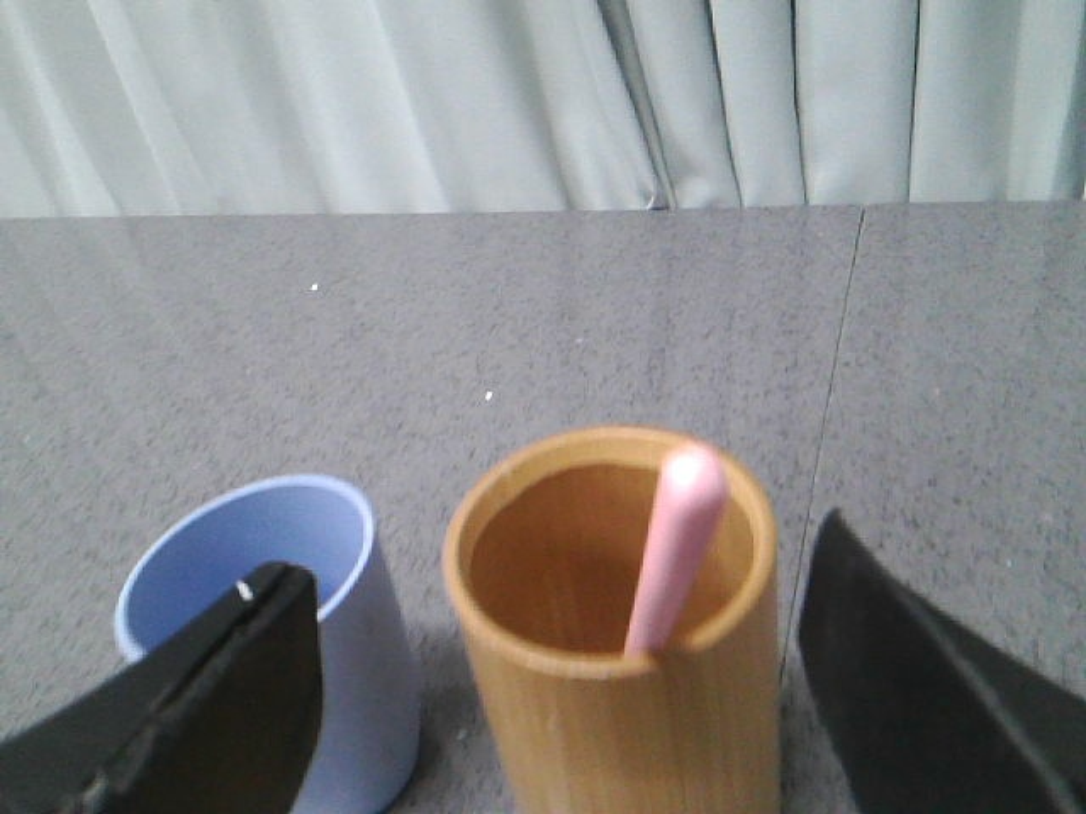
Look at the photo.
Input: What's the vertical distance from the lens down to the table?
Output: about 0.276 m
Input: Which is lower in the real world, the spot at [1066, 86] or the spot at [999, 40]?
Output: the spot at [1066, 86]
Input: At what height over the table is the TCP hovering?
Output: about 0.185 m
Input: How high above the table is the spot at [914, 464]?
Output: about 0.000 m
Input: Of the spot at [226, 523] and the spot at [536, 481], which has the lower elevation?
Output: the spot at [226, 523]
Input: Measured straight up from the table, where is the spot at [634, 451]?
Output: about 0.125 m
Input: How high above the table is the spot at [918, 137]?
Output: about 0.047 m
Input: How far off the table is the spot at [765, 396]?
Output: about 0.000 m
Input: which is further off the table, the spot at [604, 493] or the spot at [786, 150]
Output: the spot at [604, 493]
